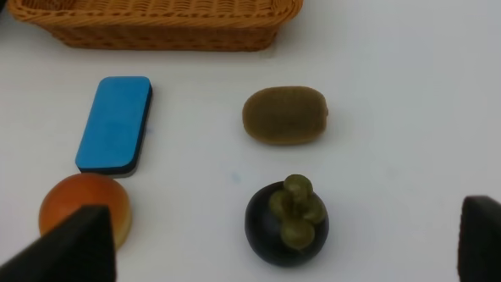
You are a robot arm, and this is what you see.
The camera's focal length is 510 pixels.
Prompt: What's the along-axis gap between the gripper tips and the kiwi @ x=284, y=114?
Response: 31.3cm

